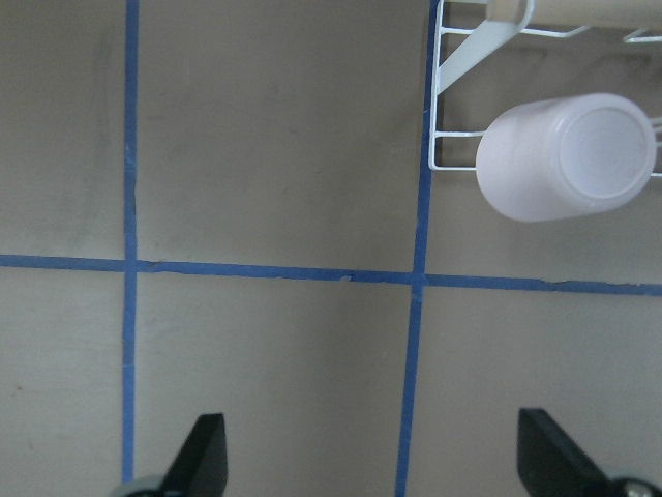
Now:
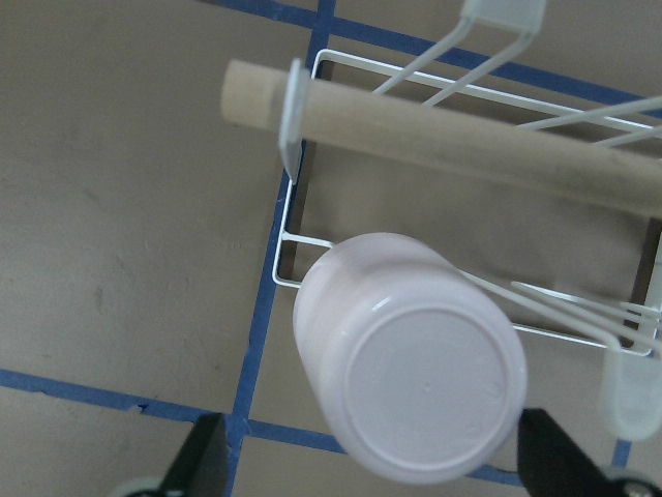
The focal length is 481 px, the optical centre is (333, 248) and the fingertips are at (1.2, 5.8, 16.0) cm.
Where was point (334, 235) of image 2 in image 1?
[468, 128]
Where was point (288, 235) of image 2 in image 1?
[439, 133]
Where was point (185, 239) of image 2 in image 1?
[362, 151]
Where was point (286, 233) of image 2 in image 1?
[437, 132]
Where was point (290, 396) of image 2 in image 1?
[452, 252]
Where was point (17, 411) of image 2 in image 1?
[264, 292]
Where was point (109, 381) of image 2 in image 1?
[324, 261]
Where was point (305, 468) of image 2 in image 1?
[470, 303]
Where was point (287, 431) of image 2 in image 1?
[453, 278]
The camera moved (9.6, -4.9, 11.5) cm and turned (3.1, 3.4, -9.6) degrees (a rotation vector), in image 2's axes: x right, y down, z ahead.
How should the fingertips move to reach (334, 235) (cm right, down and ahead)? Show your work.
Match in image 1: (468, 128)
Lens distortion: small
Corrected for the turn = (468, 128) rotated by (-3.1, -3.4, 9.6) degrees = (452, 178)
Disparity in x = 452 - 334 = 118 px
Pixels from centre = 452 - 333 = 119 px
Depth = (focal length * move right - pixels from centre * move ahead) / disparity = (481 * 9.6 - 119 * 11.5) / 118 = (4617.6 - 1368.5) / 118 = 3249.1 / 118 = 27.5 cm
Right of the camera = (x - centre x) * depth / focal length = (334 - 333) * 27.5 / 481 = 0.1 cm
Down from the camera = (y - centre y) * depth / focal length = (235 - 248) * 27.5 / 481 = -0.7 cm
Offset = (right, down, depth) - fingertips = (0.1, -0.7, 27.5) - (1.2, 5.8, 16.0) = (-1.1, -6.5, 11.5) cm
Would closing now pinch that exact spot? no
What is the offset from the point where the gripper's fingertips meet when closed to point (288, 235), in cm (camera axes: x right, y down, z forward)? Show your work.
Match in image 1: (439, 133)
Lens distortion: small
Corrected for the turn = (439, 133) rotated by (-3.1, -3.4, 9.6) degrees = (424, 178)
Disparity in x = 424 - 288 = 136 px
Pixels from centre = 424 - 333 = 91 px
Depth = (focal length * move right - pixels from centre * move ahead) / disparity = (481 * 9.6 - 91 * 11.5) / 136 = (4617.6 - 1046.5) / 136 = 3571.1 / 136 = 26.3 cm
Right of the camera = (x - centre x) * depth / focal length = (288 - 333) * 26.3 / 481 = -2.5 cm
Down from the camera = (y - centre y) * depth / focal length = (235 - 248) * 26.3 / 481 = -0.7 cm
Offset = (right, down, depth) - fingertips = (-2.5, -0.7, 26.3) - (1.2, 5.8, 16.0) = (-3.7, -6.5, 10.3) cm
Would closing now pinch that exact spot? no
